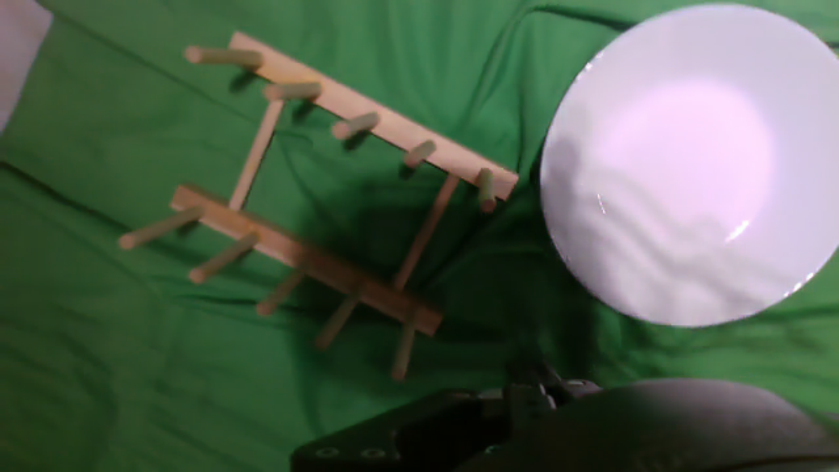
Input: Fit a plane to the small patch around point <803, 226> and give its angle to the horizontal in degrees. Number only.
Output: 25
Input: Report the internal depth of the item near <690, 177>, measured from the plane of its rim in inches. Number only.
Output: 1
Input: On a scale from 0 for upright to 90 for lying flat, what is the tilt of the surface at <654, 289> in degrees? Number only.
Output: 69
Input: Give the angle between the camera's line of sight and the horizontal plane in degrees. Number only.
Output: 76
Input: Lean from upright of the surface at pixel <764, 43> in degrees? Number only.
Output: 65
